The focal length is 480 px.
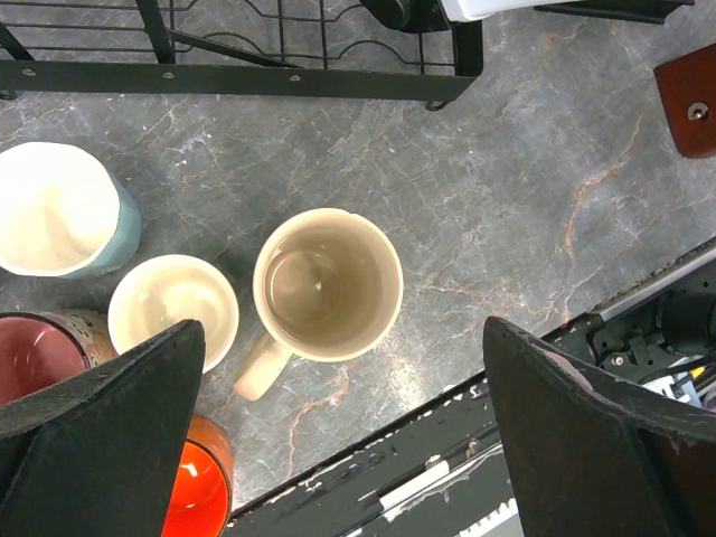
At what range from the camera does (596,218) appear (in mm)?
499

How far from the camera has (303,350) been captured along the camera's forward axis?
0.941 feet

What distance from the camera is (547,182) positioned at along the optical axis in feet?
1.604

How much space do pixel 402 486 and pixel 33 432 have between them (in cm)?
41.4

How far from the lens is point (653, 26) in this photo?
53.1cm

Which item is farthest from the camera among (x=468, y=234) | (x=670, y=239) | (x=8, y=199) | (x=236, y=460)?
(x=670, y=239)

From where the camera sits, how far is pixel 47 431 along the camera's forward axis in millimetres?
72

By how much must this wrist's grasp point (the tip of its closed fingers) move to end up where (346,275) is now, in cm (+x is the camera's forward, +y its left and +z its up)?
(25.1, 0.5, 1.3)

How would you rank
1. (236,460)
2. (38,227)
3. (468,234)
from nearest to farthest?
(38,227)
(236,460)
(468,234)

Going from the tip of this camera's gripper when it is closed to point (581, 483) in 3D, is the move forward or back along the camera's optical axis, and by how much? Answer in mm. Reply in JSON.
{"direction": "back", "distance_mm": 61}

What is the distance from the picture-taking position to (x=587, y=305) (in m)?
0.491

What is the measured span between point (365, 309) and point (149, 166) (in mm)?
223

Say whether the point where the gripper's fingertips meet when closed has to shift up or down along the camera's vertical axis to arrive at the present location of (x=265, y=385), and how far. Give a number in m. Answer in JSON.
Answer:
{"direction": "down", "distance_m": 0.053}

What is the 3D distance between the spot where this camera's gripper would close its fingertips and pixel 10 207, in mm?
253

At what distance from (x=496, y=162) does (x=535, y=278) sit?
120mm

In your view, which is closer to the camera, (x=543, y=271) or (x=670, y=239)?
(x=543, y=271)

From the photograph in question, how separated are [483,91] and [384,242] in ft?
0.860

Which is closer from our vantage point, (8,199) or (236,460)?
(8,199)

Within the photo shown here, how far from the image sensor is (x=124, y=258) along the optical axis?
36.3 cm

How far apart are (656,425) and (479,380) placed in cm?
40.8

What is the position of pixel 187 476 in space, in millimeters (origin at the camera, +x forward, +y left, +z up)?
(349, 125, -152)

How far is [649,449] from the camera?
68 mm

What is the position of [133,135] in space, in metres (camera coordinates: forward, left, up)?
(0.403, 0.190, 0.112)

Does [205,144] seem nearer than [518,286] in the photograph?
Yes

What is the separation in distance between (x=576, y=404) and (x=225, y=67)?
342 mm

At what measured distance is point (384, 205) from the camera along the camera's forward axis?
17.68 inches

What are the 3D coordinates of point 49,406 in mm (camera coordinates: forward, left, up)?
(83, 54, -24)
